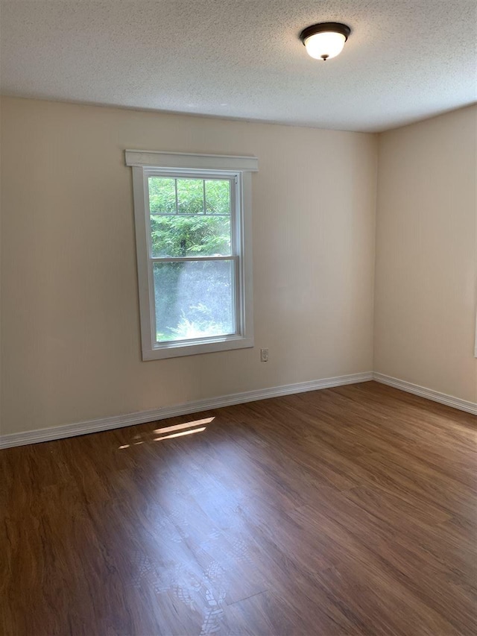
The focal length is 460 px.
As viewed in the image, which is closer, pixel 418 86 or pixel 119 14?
pixel 119 14

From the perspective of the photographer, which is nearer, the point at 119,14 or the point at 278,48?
the point at 119,14

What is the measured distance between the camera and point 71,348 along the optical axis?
11.6 feet

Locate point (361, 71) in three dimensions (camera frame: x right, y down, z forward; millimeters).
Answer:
(765, -1525, 2828)

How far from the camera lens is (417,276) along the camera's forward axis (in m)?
4.30

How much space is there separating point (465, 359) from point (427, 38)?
256cm

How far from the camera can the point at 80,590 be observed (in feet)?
6.40

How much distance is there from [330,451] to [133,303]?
6.26ft

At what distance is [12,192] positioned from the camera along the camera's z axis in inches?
127

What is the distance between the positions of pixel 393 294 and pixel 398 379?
86cm

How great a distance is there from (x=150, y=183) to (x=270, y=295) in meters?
1.47

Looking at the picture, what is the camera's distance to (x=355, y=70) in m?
2.80

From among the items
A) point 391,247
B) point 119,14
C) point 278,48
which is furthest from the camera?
point 391,247

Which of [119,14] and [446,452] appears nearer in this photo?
[119,14]

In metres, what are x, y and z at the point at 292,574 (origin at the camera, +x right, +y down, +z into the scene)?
(0.24, 1.13, 2.02)

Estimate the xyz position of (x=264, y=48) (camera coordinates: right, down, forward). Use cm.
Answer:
(14, -145, 246)

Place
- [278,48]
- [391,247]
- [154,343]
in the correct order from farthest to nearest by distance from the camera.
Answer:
[391,247] → [154,343] → [278,48]

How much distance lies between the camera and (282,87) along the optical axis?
309cm

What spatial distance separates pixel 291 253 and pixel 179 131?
1.46m

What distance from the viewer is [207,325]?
411cm

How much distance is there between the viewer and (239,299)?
165 inches

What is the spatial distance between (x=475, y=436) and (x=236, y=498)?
1.93m

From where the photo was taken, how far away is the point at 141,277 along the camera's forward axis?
371cm
